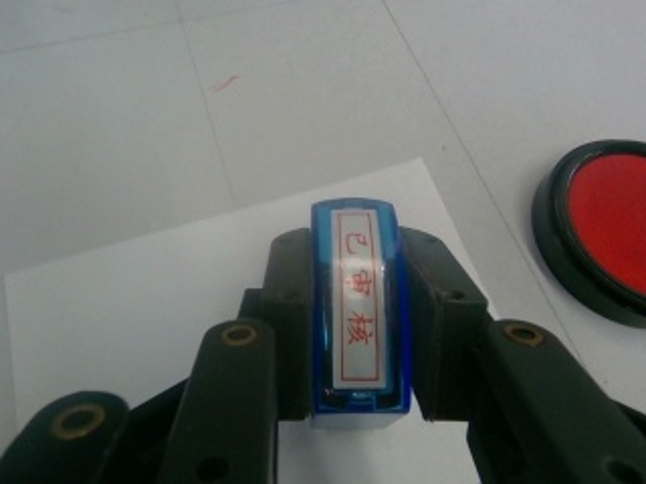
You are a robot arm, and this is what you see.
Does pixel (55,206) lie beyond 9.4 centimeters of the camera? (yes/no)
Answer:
yes
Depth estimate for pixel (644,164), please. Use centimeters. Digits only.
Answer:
16.1
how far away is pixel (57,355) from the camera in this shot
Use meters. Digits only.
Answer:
0.131
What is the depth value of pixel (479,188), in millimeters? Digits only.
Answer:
166
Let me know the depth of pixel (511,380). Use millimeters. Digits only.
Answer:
61
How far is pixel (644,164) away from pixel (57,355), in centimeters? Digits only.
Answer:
21.0
